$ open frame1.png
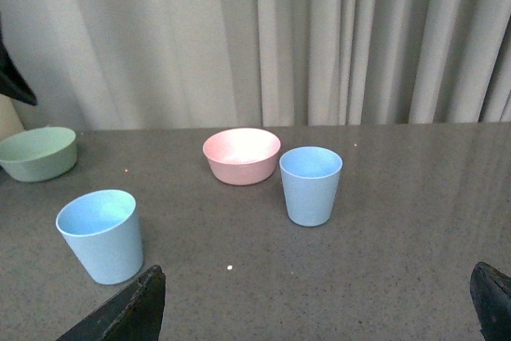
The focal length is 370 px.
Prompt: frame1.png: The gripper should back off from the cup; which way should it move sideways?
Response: right

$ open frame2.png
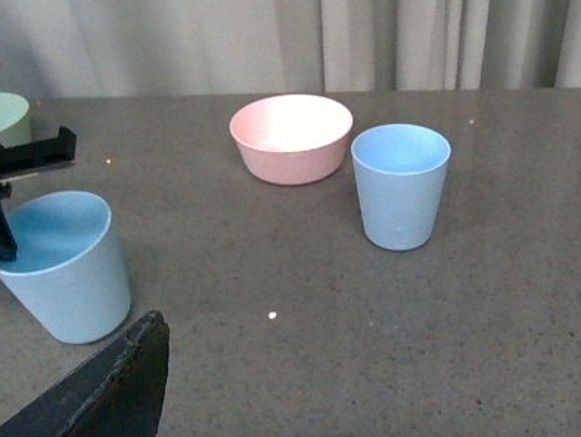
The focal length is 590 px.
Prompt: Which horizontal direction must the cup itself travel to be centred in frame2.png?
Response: left

